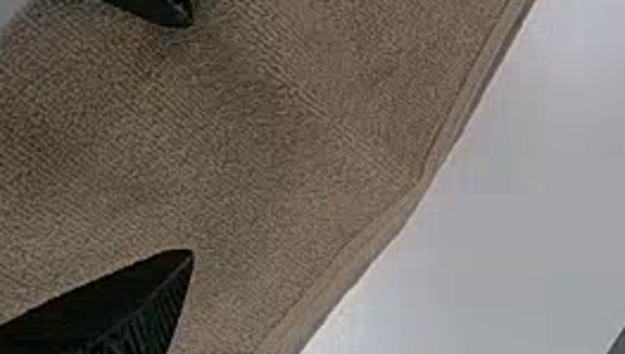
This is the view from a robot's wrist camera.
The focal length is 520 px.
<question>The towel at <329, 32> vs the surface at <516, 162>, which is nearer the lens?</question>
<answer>The towel at <329, 32></answer>
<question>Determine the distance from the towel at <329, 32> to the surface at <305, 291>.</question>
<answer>About 115 mm</answer>
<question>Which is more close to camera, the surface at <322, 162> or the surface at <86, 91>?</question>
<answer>The surface at <86, 91></answer>
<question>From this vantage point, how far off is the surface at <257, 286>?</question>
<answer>About 231 mm</answer>
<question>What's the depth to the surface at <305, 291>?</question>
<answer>About 241 mm</answer>
